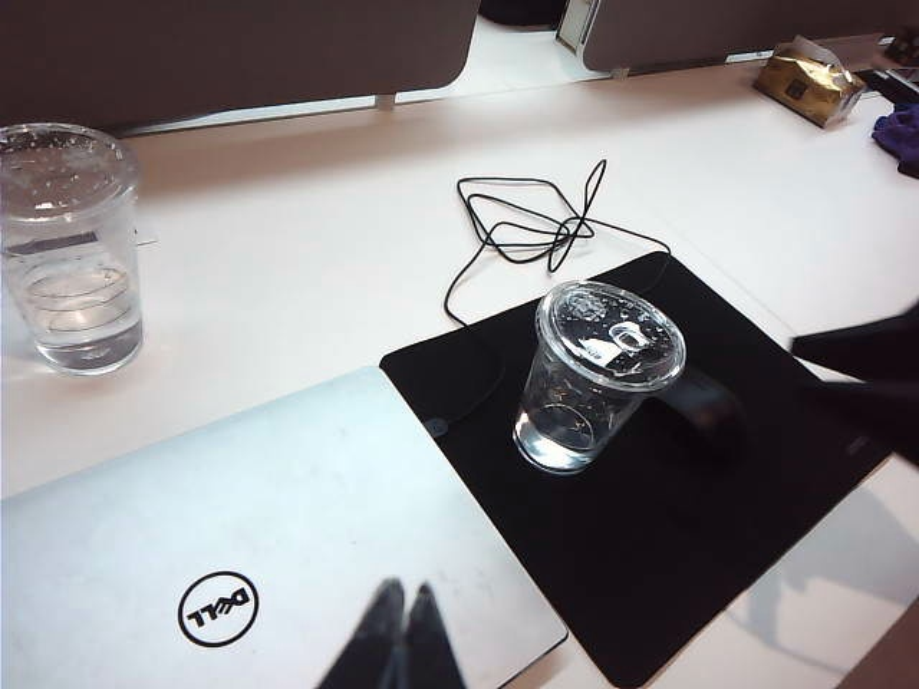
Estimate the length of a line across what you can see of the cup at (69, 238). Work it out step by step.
Real size ≈ 16.1 cm
Opposite edges: (68, 126), (72, 373)
Size in pixels = √((72 − 68)² + (373 − 126)²) = 247 px
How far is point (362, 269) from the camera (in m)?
0.58
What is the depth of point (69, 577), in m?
0.34
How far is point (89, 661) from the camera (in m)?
0.32
